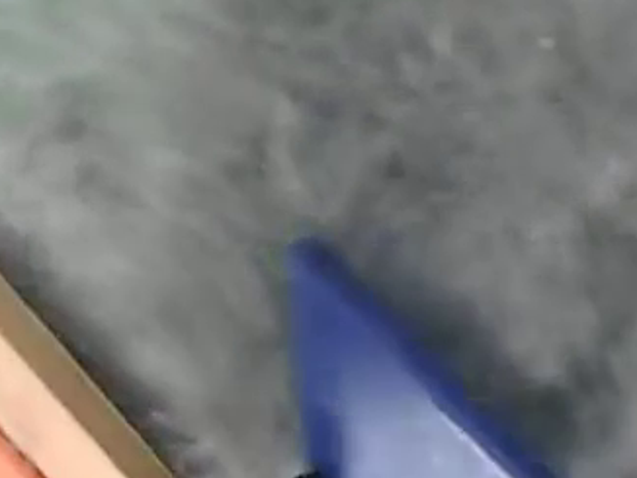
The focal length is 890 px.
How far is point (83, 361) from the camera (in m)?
0.127
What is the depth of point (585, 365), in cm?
12.2
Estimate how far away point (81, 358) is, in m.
0.127
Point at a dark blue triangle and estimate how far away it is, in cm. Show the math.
Pixel: (399, 445)
Edges: (308, 456), (519, 446)
Size in the image = √((519 - 308)² + (456 - 446)²) = 211 px
Actual size ≈ 2.8 cm
Distance from the camera = focal length · actual size / size in the image = 890 · 2.8 / 211 = 11.8 cm
